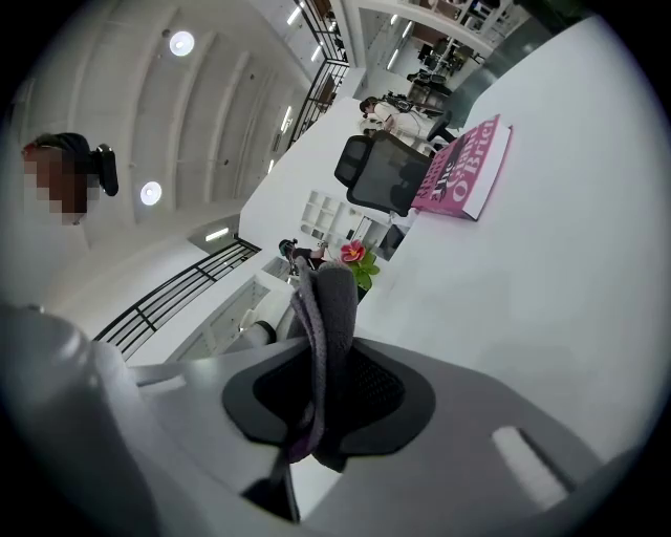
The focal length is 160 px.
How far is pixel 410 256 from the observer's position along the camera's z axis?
1.081 feet

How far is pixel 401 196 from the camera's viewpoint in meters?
0.903

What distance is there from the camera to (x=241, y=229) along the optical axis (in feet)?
13.111

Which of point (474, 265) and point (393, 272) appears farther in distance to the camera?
point (393, 272)

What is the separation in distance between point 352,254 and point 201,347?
3.881 metres

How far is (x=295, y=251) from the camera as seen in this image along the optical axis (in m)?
2.034

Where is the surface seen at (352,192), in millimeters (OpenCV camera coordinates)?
(133, -472, 1033)

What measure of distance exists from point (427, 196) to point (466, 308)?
0.811 ft

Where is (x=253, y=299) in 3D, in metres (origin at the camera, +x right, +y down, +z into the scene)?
(-2.358, 1.125, 4.305)

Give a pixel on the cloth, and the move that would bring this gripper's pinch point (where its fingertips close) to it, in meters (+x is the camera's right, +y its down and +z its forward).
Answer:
(325, 345), offset (0.003, -0.010, -0.032)

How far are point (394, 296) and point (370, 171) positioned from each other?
919 mm

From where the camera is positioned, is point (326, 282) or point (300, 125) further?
point (300, 125)

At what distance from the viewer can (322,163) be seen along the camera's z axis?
111.03 inches

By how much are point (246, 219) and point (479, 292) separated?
4.544 metres

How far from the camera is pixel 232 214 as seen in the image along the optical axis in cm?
528.1

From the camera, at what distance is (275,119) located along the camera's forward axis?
17.165 feet

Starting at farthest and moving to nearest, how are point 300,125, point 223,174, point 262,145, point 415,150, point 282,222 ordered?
point 262,145 → point 223,174 → point 300,125 → point 282,222 → point 415,150

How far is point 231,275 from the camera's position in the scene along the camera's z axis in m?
3.034
